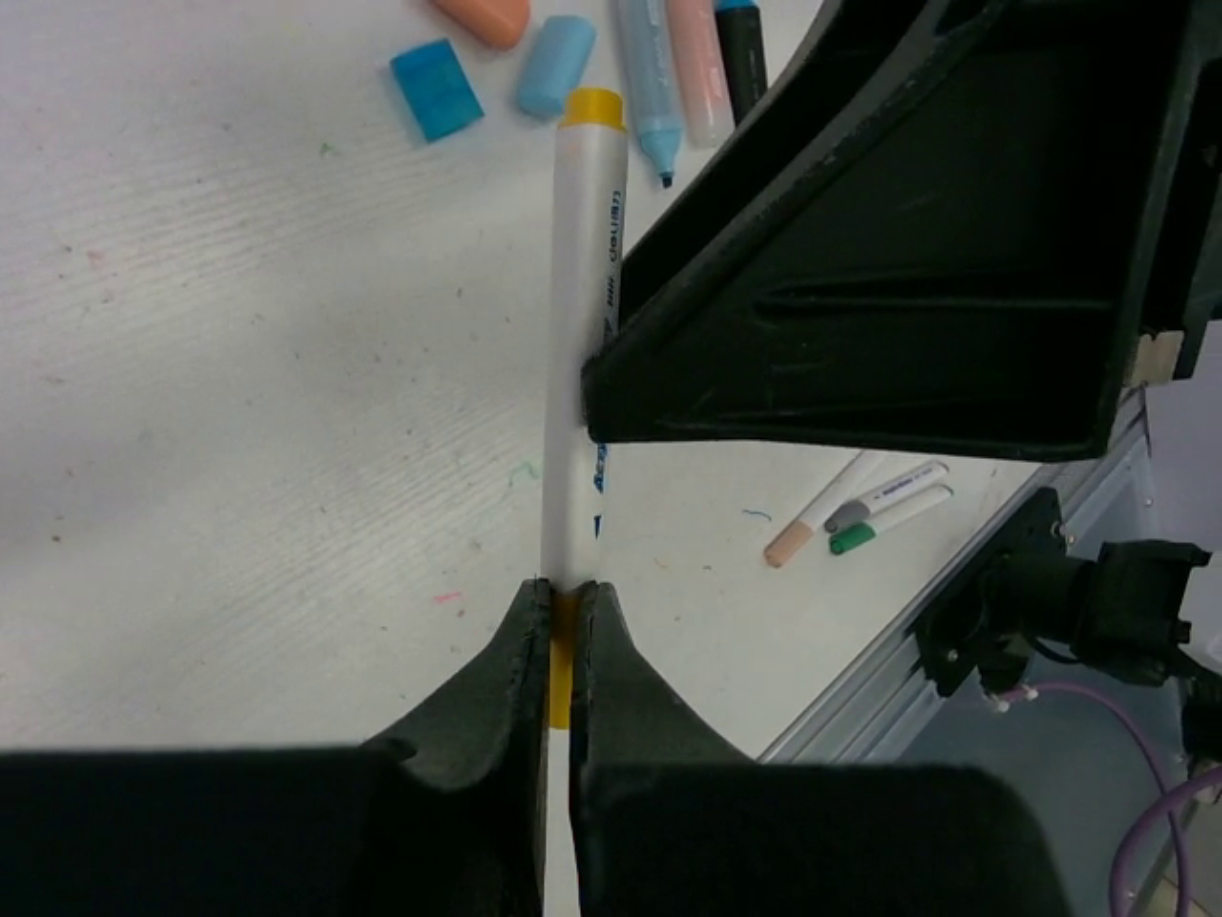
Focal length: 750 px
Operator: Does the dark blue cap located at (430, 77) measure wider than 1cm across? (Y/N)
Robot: Y
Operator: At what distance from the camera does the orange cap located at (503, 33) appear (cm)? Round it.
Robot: 29cm
